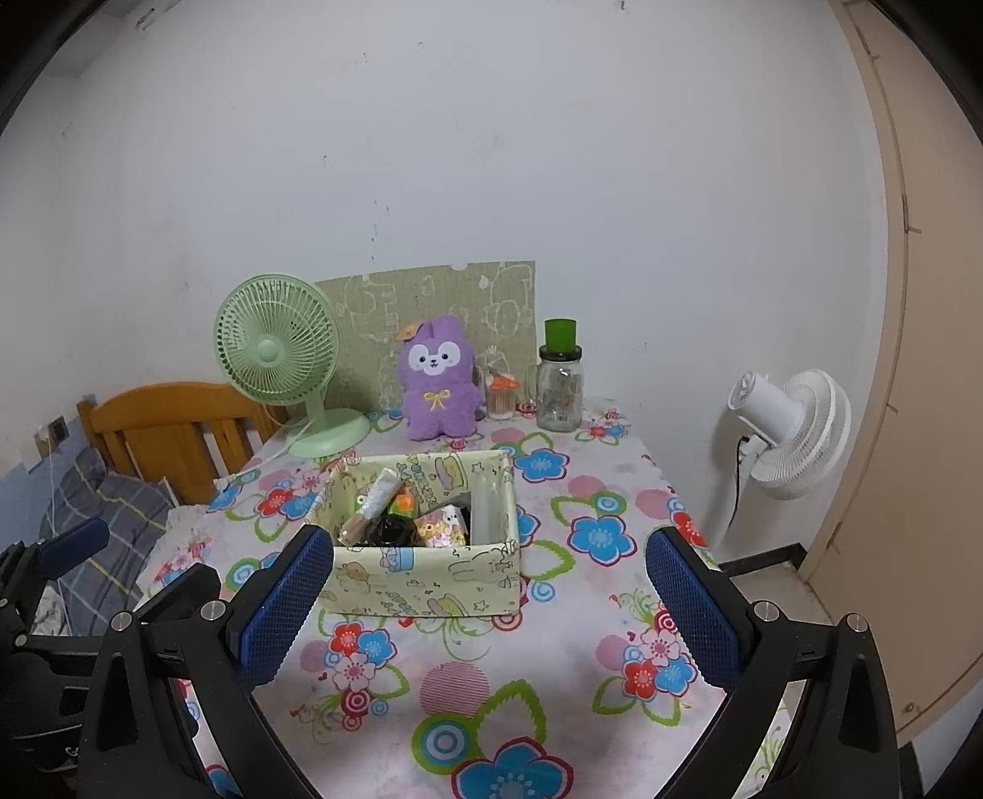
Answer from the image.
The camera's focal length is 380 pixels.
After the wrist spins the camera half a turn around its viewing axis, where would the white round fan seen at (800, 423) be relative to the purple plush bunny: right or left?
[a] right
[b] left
[b]
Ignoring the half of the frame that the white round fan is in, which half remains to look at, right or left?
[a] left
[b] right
[a]
